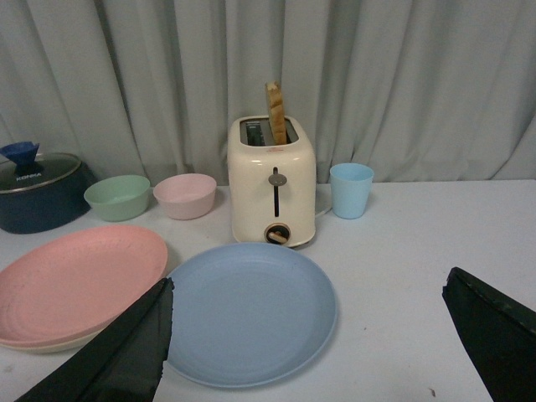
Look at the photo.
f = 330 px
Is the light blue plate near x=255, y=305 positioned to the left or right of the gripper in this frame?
Left.
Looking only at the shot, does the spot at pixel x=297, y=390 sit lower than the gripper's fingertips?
Yes.
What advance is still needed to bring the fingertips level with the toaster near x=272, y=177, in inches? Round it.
13 in.
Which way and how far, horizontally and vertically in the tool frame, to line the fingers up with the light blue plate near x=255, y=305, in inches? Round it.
Left by 1 in, then down by 10 in.
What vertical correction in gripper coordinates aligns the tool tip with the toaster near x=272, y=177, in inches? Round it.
Down by 5 in.
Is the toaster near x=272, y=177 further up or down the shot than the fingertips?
Up.
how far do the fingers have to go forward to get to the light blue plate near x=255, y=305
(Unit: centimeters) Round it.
23 cm.
